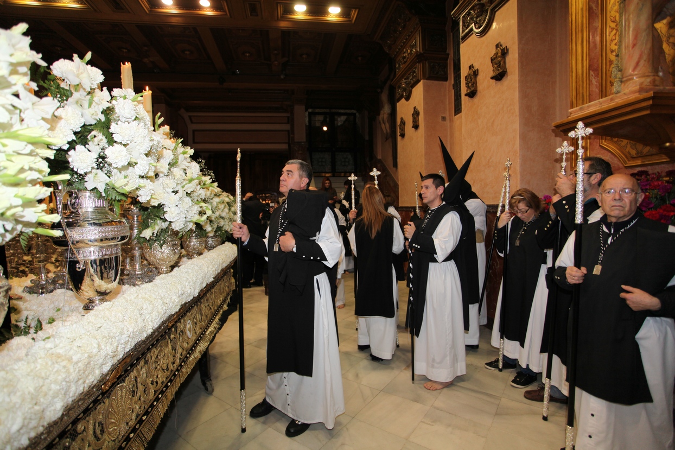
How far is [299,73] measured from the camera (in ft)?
39.1

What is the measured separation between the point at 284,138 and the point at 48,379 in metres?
14.9

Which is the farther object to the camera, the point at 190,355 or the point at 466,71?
the point at 466,71

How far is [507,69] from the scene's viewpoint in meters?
4.62

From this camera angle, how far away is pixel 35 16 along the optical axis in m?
7.80

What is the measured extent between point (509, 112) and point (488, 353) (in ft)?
10.2

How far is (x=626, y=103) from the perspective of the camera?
272 cm

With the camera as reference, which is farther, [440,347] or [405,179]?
[405,179]

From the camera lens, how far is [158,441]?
253 cm

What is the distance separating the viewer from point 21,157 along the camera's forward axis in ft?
2.91

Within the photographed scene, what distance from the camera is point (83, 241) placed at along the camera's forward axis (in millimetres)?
1530

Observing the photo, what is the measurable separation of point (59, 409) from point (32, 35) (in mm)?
12149

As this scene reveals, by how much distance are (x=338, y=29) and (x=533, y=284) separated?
7852 millimetres

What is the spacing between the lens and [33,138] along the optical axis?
0.87 meters

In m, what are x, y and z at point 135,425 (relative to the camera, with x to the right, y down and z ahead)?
(-0.91, 0.90, 1.55)

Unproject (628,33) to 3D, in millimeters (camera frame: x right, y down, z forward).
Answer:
(2465, -1620, 2920)

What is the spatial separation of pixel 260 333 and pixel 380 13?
7.47 metres

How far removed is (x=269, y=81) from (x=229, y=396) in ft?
36.4

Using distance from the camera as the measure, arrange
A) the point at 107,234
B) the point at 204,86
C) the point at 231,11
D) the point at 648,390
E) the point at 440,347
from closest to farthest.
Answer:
the point at 107,234
the point at 648,390
the point at 440,347
the point at 231,11
the point at 204,86

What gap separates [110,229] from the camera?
158 cm

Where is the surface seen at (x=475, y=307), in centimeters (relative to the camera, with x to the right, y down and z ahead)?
(168, 100, 419)

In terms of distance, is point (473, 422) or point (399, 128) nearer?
point (473, 422)

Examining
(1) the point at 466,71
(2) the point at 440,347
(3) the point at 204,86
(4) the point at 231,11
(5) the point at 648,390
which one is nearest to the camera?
(5) the point at 648,390
